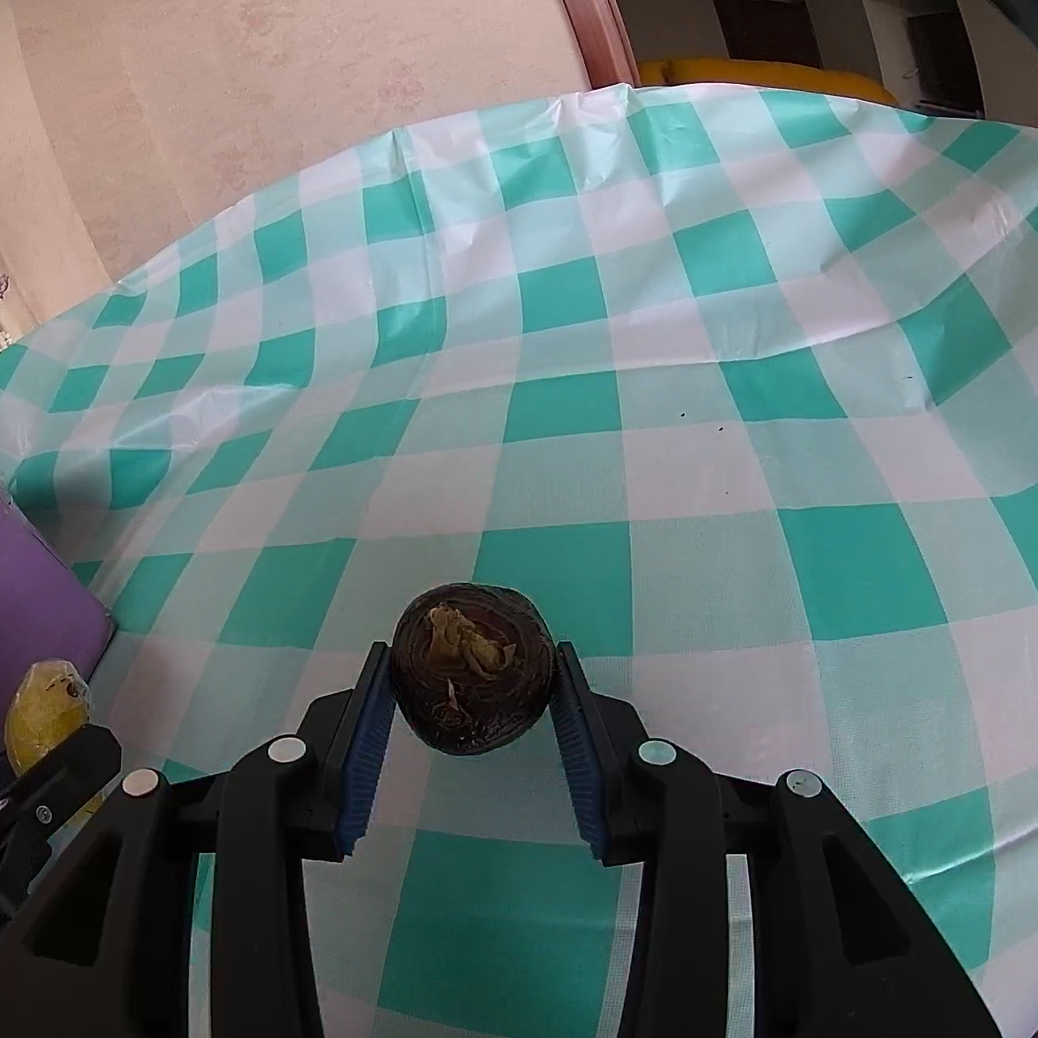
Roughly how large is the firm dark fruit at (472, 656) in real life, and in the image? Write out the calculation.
Physical span ≈ 3.9 cm
Edge pixels: (472, 584), (472, 754)
Span in pixels = 754 - 584 = 170 px
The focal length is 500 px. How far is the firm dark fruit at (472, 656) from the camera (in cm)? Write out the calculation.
Depth = focal length × physical span / span in pixels = 500 × 3.9 / 170 = 11.5 cm
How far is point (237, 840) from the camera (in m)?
0.05
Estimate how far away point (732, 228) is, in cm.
24.0
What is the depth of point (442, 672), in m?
0.10
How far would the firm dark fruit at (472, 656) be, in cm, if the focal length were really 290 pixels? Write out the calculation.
Depth = focal length × physical span / span in pixels = 290 × 3.9 / 170 = 6.7 cm
